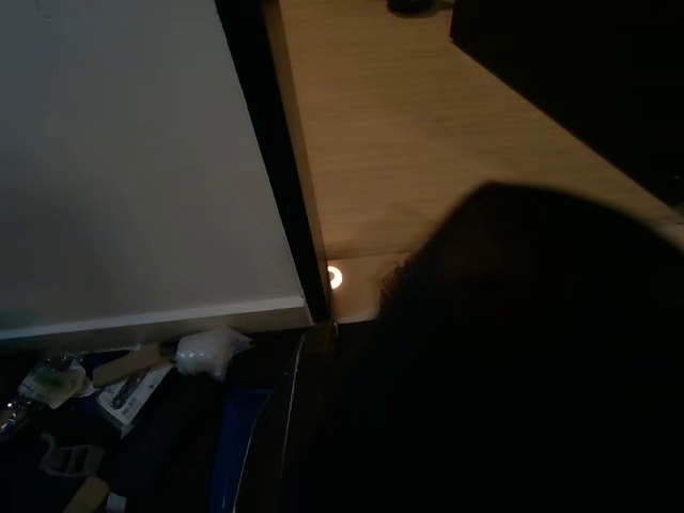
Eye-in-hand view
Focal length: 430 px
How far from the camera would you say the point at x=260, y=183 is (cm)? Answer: The camera is 46.2 centimetres from the point at x=260, y=183.
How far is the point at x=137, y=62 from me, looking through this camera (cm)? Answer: Roughly 34.2 centimetres from the viewpoint.
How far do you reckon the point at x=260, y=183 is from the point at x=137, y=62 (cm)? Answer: About 16.1 centimetres, straight-line.
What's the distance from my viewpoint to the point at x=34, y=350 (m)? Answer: It's about 0.688 metres away.
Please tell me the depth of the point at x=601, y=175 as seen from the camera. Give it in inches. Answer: It's about 34.3 inches away.
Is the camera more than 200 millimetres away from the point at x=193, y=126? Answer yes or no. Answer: Yes.
